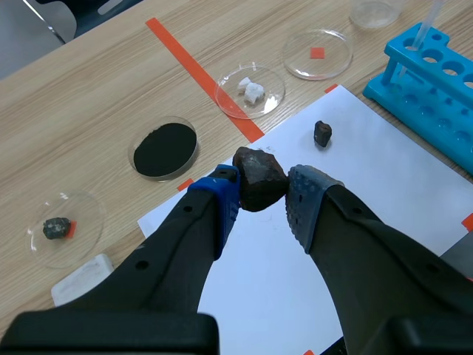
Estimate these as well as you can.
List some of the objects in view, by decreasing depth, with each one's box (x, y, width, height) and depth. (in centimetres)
clear petri dish: [282, 29, 71, 51]; 39.5 cm
clear petri dish: [216, 63, 69, 56]; 38.3 cm
white eraser block: [237, 77, 14, 17]; 38.0 cm
white eraser block: [245, 83, 20, 21]; 36.8 cm
clear petri dish: [128, 116, 70, 65]; 36.4 cm
clear petri dish: [26, 191, 79, 77]; 34.2 cm
blue test tube rack: [364, 24, 109, 151]; 32.6 cm
dark gray rock: [43, 217, 28, 23]; 31.8 cm
white eraser block: [51, 254, 62, 53]; 29.2 cm
white paper sheet: [138, 87, 335, 268]; 27.0 cm
plastic pipette: [398, 0, 46, 81]; 26.6 cm

